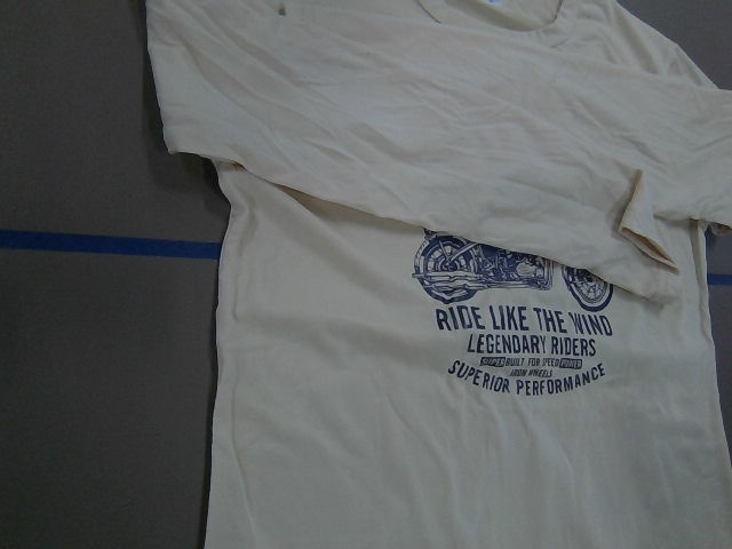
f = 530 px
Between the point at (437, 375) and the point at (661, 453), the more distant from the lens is the point at (661, 453).
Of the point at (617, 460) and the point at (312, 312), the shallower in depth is the point at (312, 312).
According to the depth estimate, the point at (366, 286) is 34.0 cm from the camera.
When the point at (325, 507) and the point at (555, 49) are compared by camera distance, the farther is the point at (555, 49).
